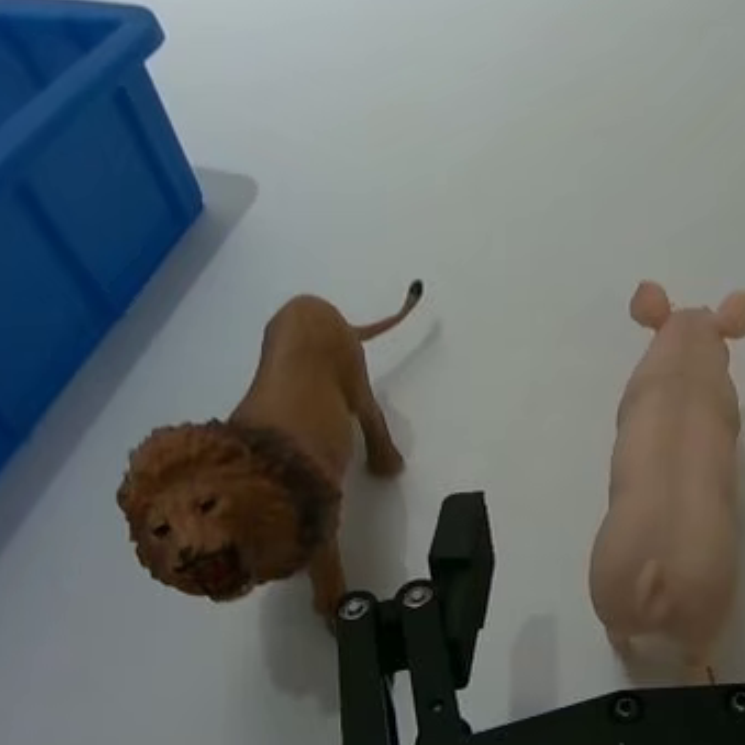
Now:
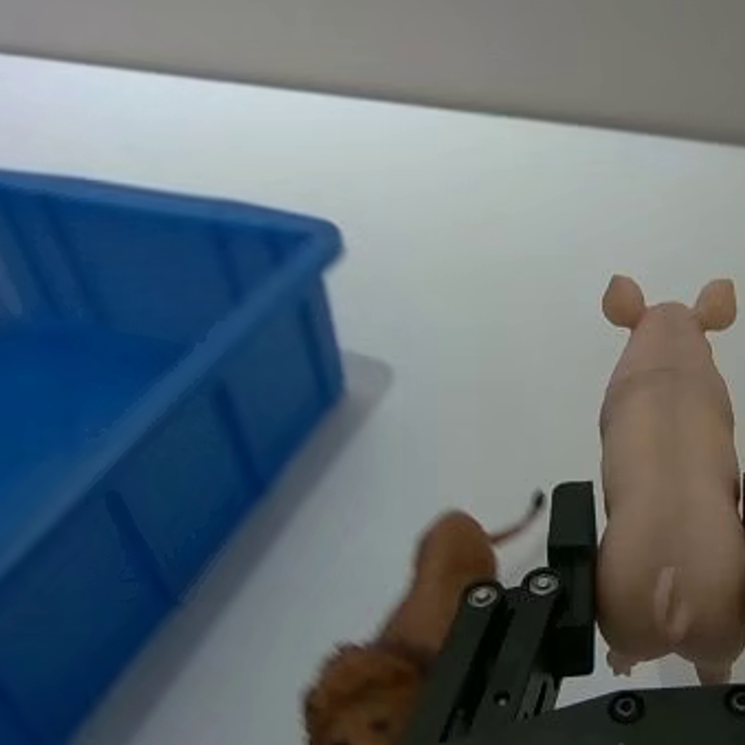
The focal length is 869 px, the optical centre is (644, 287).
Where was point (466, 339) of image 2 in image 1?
[336, 143]
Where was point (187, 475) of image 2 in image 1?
[3, 292]
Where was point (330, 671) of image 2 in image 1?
[139, 454]
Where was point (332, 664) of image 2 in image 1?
[143, 447]
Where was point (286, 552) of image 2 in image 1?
[146, 373]
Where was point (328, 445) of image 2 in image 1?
[186, 262]
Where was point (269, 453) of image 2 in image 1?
[112, 272]
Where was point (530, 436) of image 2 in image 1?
[411, 232]
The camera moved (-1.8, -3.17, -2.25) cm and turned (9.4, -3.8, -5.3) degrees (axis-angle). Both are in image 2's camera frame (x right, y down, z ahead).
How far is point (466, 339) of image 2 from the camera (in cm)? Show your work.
In image 1: (336, 143)
Lens distortion: small
Corrected for the turn = (336, 143) rotated by (-9.4, 3.8, 5.3) degrees = (411, 264)
Disparity in y = 264 - 339 = -75 px
Pixels from centre = 264 - 287 = -23 px
Depth = (focal length * move down - pixels from centre * move ahead) / disparity = (869 * (-3.17) - (-23) * (-2.25)) / (-75) = (-2754.73 - 51.75) / (-75) = -2806.48 / (-75) = 37.4 cm
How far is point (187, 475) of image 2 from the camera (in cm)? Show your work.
In image 1: (3, 292)
Lens distortion: too large to triangulate
Depth ≈ 25.5 cm
